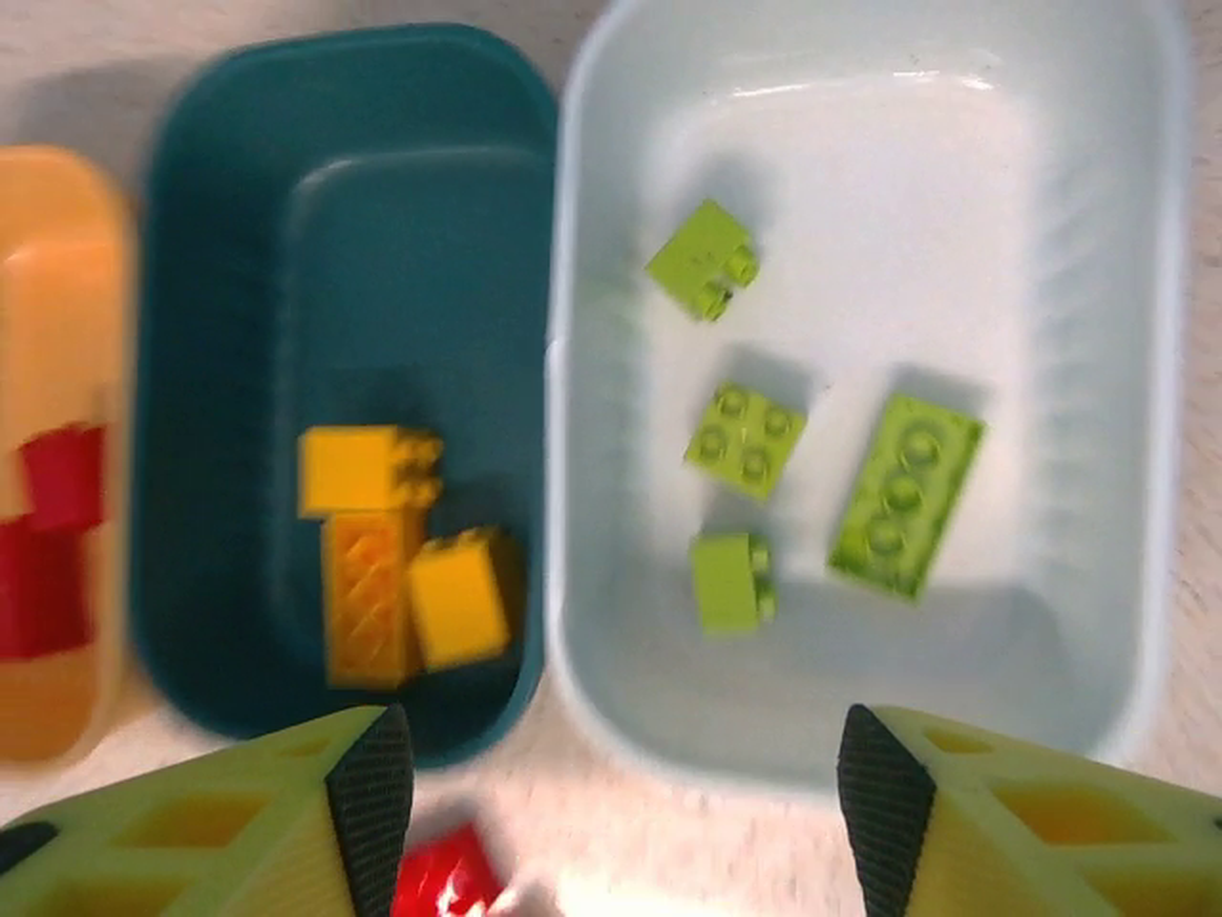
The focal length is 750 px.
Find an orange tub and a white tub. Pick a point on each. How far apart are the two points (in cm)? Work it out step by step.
Orange tub: at (58, 287), depth ≈ 35.8 cm
White tub: at (858, 230), depth ≈ 26.3 cm
Difference in the image plane ≈ 35.5 cm
Depth difference = 35.8 − 26.3 = 9.5 cm
Total distance = √(difference in the image plane² + depth difference²) = √(35.5² + 9.5²) = 36.7 cm
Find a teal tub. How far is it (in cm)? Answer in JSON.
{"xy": [382, 249], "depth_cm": 31.4}
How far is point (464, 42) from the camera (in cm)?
23.6
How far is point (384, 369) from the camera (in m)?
0.314
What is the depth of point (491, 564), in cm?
26.9
